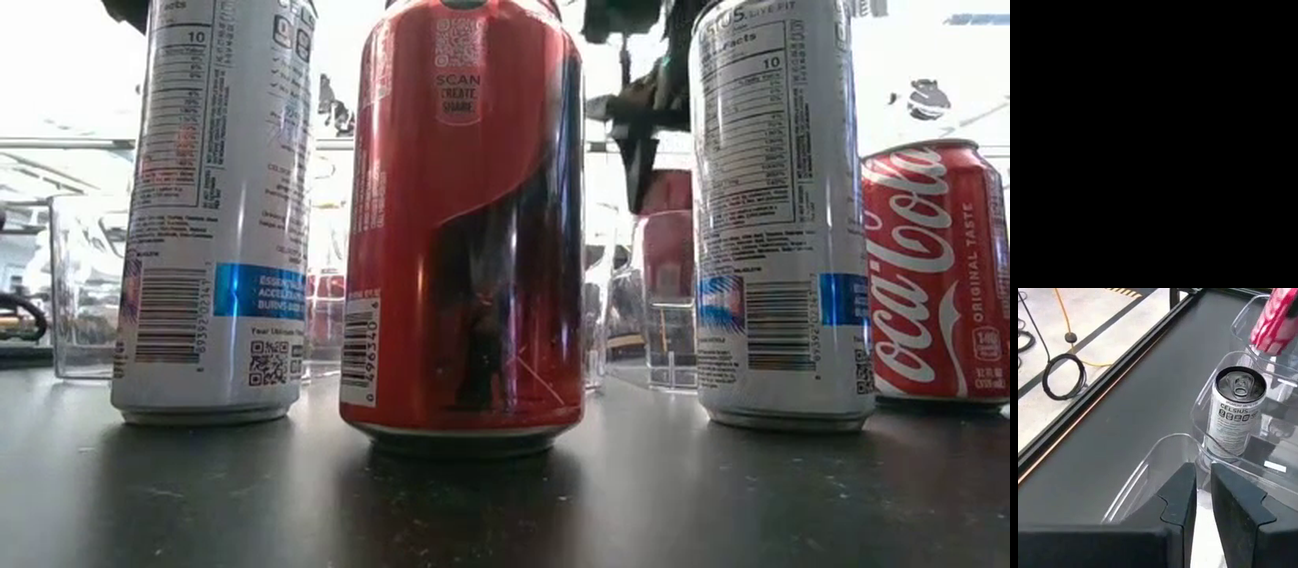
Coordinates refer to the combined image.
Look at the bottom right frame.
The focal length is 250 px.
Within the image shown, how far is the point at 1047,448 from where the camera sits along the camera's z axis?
16.85 inches

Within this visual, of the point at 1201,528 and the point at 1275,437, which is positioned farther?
the point at 1275,437

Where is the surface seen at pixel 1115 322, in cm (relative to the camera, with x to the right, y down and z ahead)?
(-36.2, -91.7, 224.4)

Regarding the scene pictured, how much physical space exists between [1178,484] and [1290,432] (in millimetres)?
393

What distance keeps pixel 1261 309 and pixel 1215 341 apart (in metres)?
0.12

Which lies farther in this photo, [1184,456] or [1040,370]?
[1040,370]

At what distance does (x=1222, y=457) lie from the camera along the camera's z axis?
320 millimetres

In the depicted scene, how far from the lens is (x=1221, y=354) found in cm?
54.1

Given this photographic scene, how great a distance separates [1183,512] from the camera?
0.209ft

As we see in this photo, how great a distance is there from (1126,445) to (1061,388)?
56.44 inches

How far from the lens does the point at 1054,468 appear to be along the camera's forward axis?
409mm

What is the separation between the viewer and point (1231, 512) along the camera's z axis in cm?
7.5

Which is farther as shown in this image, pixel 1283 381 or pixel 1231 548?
pixel 1283 381

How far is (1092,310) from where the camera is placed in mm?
2394

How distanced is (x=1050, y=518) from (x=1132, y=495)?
156 mm

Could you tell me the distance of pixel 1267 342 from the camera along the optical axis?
0.38m

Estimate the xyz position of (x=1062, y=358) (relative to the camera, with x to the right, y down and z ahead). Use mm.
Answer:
(-555, -409, 1546)
